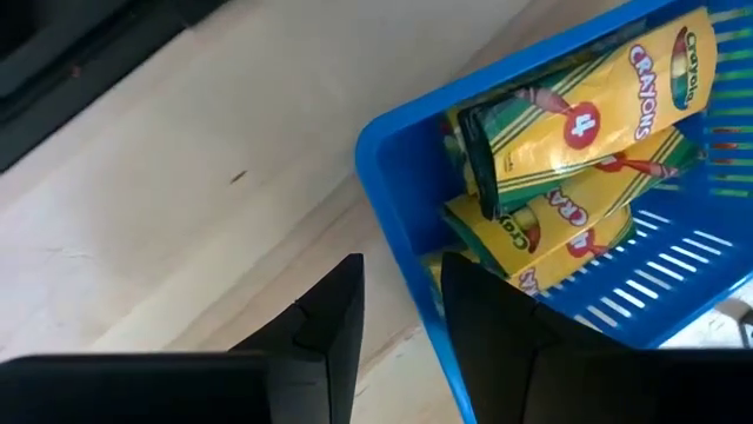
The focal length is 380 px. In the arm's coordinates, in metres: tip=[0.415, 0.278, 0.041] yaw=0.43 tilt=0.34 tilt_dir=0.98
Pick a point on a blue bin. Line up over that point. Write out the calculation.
Blue bin: at (675, 269)
Where the gripper would land: (366, 236)
Gap right in the picture ≈ 0.119 m
Gap up in the picture ≈ -0.013 m
Picture right, in the arm's axes = (cos(yaw), sin(yaw)) = (cos(0.43), sin(0.43)) = (0.909, 0.417)
Picture up, in the arm's axes = (-sin(yaw), cos(yaw)) = (-0.417, 0.909)
Move = gap right × picture right + gap up × picture up = 0.119 × (0.909, 0.417) + (-0.013) × (-0.417, 0.909) = (0.114, 0.038) m
New position = tip + move = (0.415, 0.278) + (0.114, 0.038) = (0.529, 0.316) m
Distance to move = √(0.114² + 0.038²) = 0.120 m
Lined up to begin with (within 0.02 m)? 0.120 ≥ 0.02, so no
